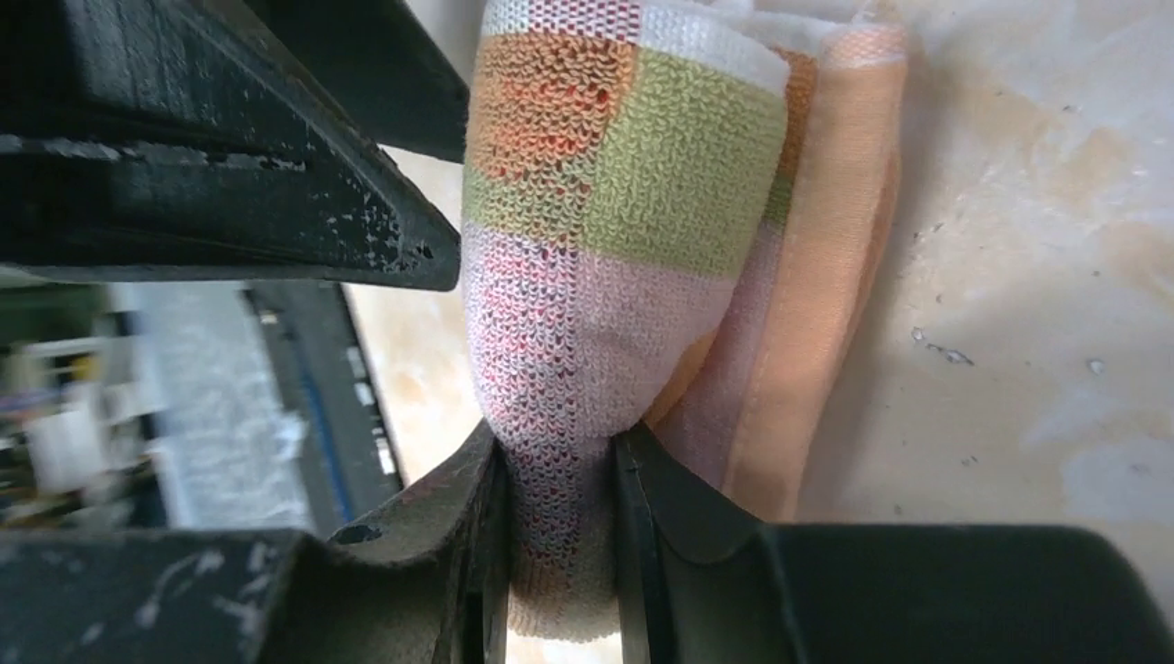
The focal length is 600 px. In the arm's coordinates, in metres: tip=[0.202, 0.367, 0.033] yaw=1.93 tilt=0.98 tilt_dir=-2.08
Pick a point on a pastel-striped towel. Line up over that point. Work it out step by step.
Pastel-striped towel: at (625, 192)
Going straight down, the gripper lands at: (624, 401)
Error right in the picture: about 0.039 m
Error up in the picture: about 0.053 m
Picture right, in the arm's axes = (cos(yaw), sin(yaw)) = (cos(1.93), sin(1.93)) = (-0.352, 0.936)
Picture up, in the arm's axes = (-sin(yaw), cos(yaw)) = (-0.936, -0.352)
Move = error right * picture right + error up * picture up = 0.039 * (-0.352, 0.936) + 0.053 * (-0.936, -0.352) = (-0.063, 0.018) m
Goal = tip + move = (0.202, 0.367) + (-0.063, 0.018) = (0.139, 0.385) m
Distance to move = sqrt((-0.063)^2 + 0.018^2) = 0.066 m
Lined up before the move (within 0.02 m)? 0.066 >= 0.02, so no
